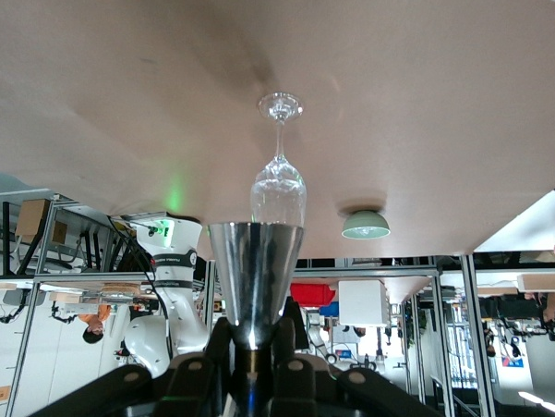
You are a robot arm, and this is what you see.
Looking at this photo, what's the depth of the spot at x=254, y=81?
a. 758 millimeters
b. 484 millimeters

b.

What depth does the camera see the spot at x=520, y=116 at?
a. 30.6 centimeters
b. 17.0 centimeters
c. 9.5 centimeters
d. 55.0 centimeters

d.

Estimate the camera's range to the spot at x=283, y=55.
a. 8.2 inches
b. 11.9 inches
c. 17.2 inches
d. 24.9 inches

c.

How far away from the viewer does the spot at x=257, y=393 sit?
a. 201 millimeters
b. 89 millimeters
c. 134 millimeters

c.

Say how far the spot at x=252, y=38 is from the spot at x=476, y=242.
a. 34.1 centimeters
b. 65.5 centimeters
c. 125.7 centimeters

c.

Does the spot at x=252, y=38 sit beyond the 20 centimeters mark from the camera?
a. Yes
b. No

a.

